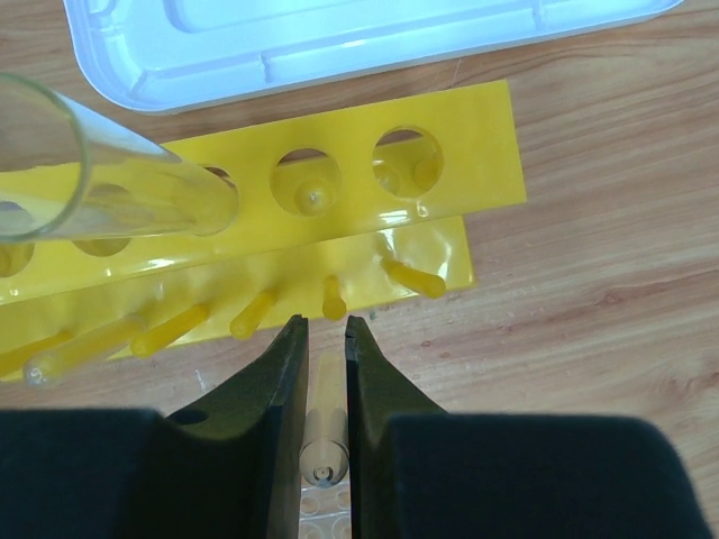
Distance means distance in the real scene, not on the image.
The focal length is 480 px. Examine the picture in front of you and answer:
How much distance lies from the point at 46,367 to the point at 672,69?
30.2cm

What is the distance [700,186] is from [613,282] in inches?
2.58

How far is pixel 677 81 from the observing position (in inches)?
9.58

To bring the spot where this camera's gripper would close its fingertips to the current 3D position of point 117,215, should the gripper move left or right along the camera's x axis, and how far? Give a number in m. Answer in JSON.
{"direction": "left", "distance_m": 0.024}

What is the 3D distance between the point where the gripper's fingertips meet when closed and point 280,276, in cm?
8.3

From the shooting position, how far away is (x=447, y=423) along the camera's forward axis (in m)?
0.033

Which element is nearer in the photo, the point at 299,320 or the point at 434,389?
the point at 299,320

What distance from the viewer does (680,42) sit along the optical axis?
9.53 inches

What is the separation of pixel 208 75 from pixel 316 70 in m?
0.051

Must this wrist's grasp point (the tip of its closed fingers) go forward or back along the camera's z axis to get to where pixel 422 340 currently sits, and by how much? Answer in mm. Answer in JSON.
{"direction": "forward", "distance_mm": 96}

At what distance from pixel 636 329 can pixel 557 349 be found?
43 millimetres

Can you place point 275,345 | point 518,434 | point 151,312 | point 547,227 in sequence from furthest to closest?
1. point 547,227
2. point 151,312
3. point 275,345
4. point 518,434

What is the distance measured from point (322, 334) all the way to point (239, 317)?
69 mm

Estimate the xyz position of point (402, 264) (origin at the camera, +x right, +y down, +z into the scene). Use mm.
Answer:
(20, -2, 224)

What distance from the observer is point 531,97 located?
240 millimetres

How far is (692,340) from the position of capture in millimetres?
253

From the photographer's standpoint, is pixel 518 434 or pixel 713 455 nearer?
pixel 518 434

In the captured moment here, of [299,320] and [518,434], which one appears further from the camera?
[299,320]

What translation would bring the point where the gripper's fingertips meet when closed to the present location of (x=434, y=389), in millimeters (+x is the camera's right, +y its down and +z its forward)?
(47, 42, 98)

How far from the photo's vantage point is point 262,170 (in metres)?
0.144

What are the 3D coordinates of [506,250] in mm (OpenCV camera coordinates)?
(74, -9, 245)

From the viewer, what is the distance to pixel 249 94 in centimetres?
22.4

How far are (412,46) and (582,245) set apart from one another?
13.0cm

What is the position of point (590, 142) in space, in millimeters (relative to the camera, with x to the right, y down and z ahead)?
(116, -64, 243)

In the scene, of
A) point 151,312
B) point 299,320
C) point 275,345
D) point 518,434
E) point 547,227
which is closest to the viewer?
point 518,434

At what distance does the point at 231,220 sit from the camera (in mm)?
144

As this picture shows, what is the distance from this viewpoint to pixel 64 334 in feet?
0.724
